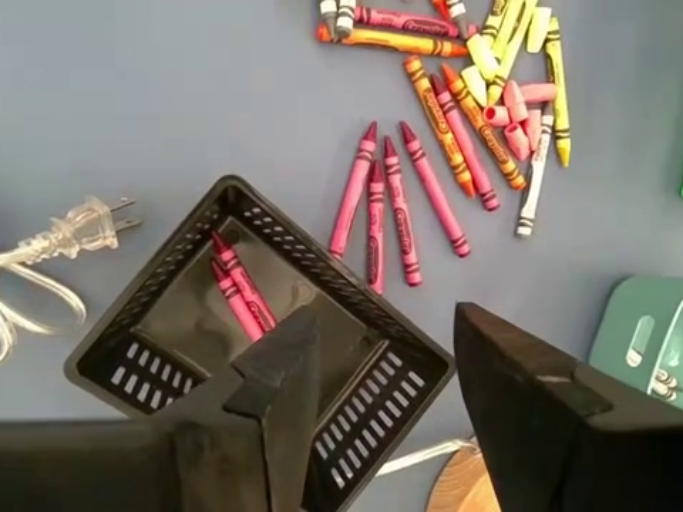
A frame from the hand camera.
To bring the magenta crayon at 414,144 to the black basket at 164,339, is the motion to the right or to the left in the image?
Left

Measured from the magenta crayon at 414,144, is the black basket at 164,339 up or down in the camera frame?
Down

